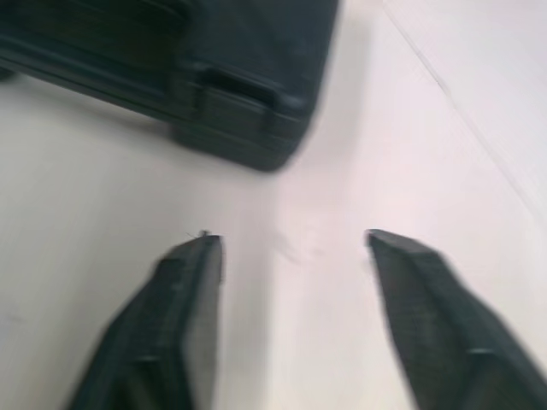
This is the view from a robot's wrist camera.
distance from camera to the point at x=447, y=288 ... 0.066m
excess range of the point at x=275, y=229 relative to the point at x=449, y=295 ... 0.101m
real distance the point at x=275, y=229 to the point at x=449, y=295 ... 0.106m
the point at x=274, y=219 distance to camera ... 0.167m
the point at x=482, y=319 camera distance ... 0.061m
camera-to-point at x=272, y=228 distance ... 0.165m
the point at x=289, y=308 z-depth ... 0.145m
